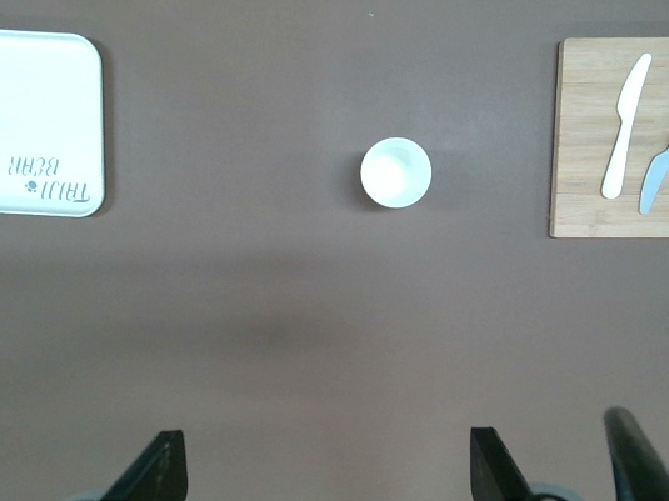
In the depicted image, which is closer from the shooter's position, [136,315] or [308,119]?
[308,119]

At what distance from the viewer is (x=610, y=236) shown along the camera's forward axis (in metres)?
0.588

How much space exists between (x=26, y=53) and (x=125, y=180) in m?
0.191

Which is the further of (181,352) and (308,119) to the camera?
(181,352)

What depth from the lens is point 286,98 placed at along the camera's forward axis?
60.3 centimetres

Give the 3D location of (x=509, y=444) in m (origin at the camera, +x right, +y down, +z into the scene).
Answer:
(0.239, 0.265, 0.642)

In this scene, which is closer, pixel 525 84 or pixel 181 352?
pixel 525 84

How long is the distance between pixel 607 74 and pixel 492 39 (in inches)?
5.64

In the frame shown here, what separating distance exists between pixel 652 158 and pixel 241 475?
2.223ft

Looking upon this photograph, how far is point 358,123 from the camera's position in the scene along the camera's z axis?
0.602 metres

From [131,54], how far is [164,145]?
116 millimetres

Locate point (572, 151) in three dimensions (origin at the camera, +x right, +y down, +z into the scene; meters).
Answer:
(0.291, -0.121, 0.577)

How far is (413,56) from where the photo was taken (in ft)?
1.929

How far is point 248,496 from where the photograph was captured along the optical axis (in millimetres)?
674

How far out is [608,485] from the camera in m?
0.641

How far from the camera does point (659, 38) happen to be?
0.553 metres

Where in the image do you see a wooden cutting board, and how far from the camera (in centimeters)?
(582,144), 57.5 centimeters

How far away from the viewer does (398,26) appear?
1.917ft
